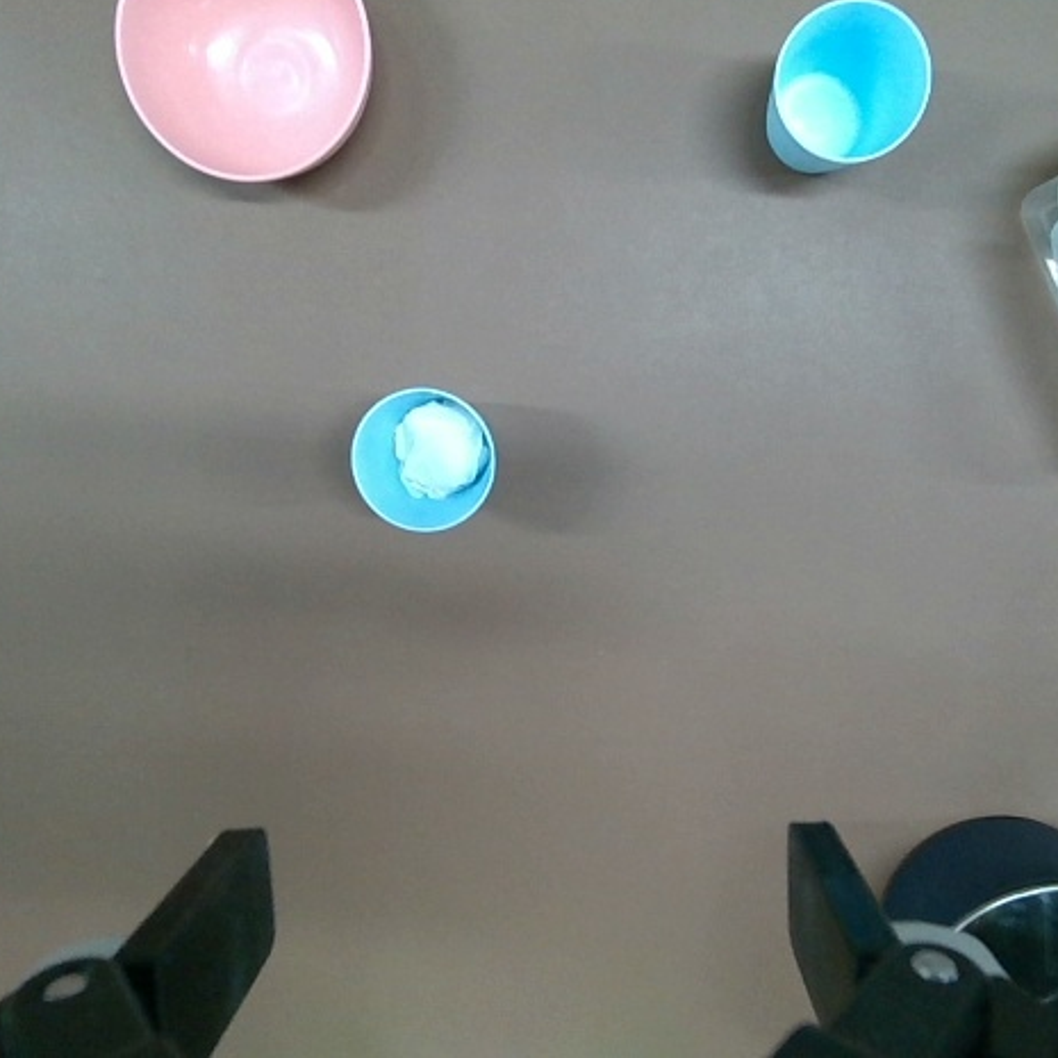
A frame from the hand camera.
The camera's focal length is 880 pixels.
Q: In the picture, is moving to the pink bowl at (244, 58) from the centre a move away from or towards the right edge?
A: Away from
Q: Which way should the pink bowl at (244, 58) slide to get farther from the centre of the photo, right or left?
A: Left
